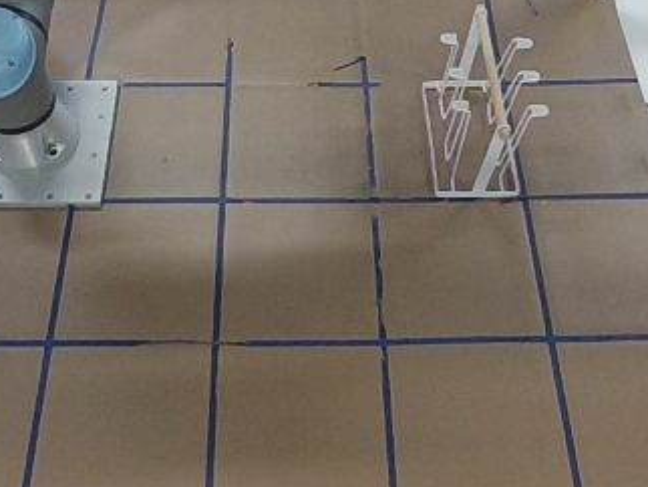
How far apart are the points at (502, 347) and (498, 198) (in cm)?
25.2
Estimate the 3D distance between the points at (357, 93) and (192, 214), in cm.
36.1
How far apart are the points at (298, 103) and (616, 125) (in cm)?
53.6
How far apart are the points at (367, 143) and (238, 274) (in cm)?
31.6
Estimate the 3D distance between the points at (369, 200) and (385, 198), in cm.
2.6
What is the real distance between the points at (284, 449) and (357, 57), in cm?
70.4
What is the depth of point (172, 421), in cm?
100.6
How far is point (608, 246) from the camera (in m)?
1.131
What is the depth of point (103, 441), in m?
0.996
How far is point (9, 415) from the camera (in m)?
1.010
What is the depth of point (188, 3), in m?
1.396
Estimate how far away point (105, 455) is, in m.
0.986
